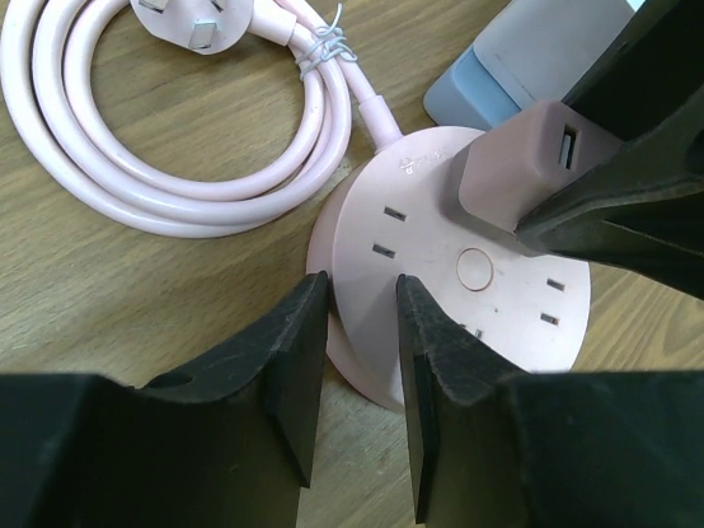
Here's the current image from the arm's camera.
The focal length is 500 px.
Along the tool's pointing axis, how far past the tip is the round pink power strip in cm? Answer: 1.9 cm
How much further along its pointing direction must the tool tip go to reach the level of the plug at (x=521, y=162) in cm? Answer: 1.2 cm
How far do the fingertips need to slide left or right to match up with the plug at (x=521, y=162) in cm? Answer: Right by 4.2 cm
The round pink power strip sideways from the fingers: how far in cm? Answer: Right by 0.6 cm
